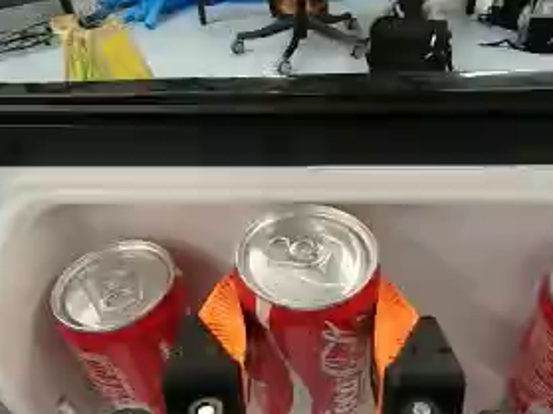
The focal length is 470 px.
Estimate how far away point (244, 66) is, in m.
2.290
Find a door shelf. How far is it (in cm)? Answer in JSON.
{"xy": [470, 224], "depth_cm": 20.7}
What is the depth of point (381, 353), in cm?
15.2
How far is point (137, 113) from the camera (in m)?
0.194
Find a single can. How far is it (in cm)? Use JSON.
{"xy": [119, 321], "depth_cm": 19.6}
